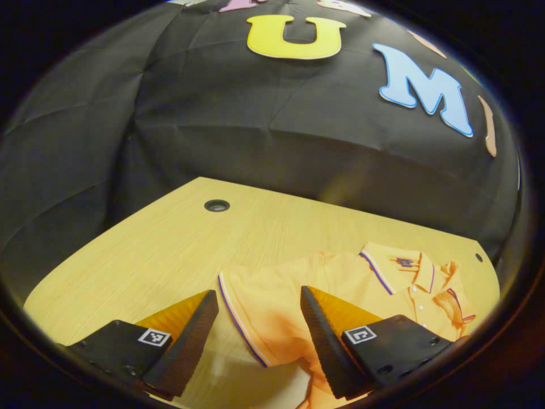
depth at the spot at x=227, y=283 (centimeters) ... 19.8
camera proximity the spot at x=323, y=85 vs the desk seen at x=161, y=249 ... desk seen at x=161, y=249
range to the spot at x=326, y=196 (centimeters) ... 48.0
the spot at x=360, y=255 depth (from camera) (centimeters) ... 27.9
